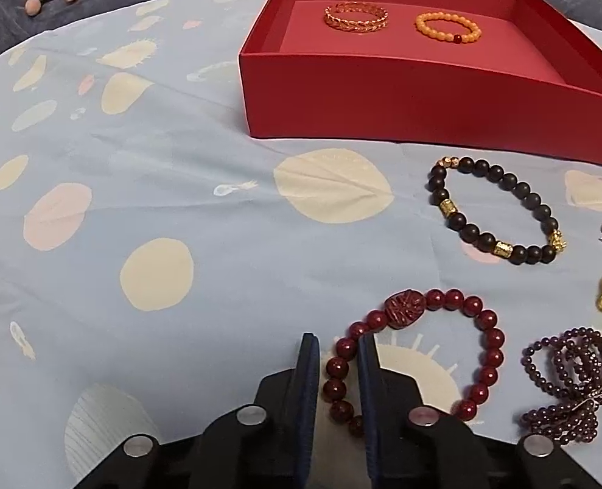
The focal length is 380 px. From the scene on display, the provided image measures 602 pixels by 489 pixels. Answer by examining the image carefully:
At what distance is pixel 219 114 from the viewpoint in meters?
0.202

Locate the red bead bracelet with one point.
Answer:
[413,357]

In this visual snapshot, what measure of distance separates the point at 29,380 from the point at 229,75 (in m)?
0.215

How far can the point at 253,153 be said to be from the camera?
18.1cm

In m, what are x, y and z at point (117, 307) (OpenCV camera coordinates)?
(-0.075, 0.025, 0.138)

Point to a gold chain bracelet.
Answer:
(357,17)

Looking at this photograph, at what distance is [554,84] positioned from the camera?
138 millimetres

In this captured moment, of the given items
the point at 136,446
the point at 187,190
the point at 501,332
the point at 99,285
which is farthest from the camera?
the point at 187,190

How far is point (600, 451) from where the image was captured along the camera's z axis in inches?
3.53

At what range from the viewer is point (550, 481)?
47 millimetres

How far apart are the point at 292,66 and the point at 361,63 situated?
0.030 metres

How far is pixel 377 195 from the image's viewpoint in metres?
0.164

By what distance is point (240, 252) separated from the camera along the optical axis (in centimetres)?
15.0

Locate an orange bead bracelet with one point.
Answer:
(448, 26)

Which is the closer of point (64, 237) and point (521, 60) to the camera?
point (64, 237)

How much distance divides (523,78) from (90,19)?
1.657ft

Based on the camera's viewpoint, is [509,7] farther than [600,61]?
Yes

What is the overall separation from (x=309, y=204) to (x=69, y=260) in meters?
0.116

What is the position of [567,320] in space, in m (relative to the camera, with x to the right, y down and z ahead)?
(0.107, 0.031, 0.122)

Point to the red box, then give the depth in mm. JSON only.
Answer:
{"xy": [434, 107], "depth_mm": 163}

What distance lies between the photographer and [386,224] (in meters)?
0.154
